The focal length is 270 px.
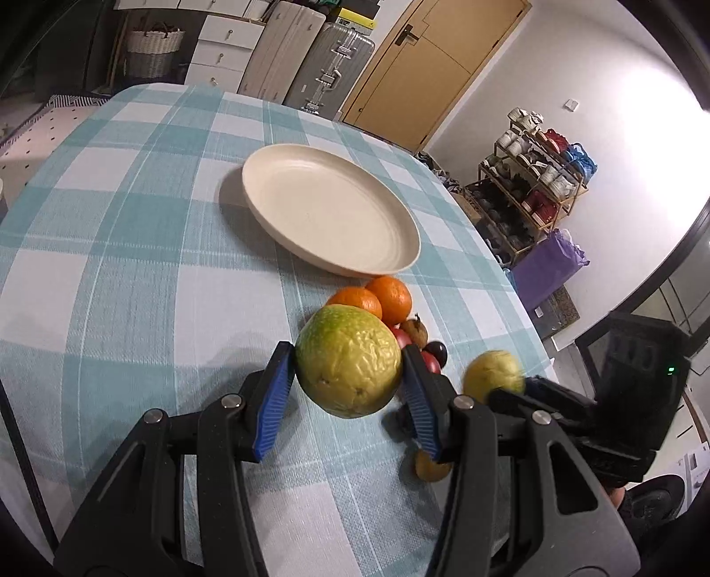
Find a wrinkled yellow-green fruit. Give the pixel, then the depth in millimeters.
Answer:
(349,373), 100 millimeters

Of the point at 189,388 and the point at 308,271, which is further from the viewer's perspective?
the point at 308,271

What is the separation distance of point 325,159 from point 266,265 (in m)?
0.201

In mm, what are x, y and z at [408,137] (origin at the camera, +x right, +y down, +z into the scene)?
(617, -1443, 2500)

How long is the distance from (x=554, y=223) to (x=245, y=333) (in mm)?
1920

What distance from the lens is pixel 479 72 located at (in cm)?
192.6

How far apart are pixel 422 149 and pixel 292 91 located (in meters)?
1.722

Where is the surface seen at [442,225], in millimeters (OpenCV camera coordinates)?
(166, -93, 457)

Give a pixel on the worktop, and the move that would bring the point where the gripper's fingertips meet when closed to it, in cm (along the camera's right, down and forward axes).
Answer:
(133, 266), offset (-15.7, -4.3, 2.4)

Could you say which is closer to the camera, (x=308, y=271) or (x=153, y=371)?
(x=153, y=371)

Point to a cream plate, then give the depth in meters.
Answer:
(329,212), 0.299 meters

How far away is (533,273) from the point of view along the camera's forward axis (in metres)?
1.400

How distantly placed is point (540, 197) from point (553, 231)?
0.786ft

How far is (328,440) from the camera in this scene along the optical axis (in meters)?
0.149

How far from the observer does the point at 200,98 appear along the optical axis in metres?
0.352

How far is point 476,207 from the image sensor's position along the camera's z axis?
5.860 feet

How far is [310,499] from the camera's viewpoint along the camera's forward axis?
0.118 m

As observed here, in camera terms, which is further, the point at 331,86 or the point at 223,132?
the point at 331,86

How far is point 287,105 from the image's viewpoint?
146.8 centimetres

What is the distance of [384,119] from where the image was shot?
7.432 ft
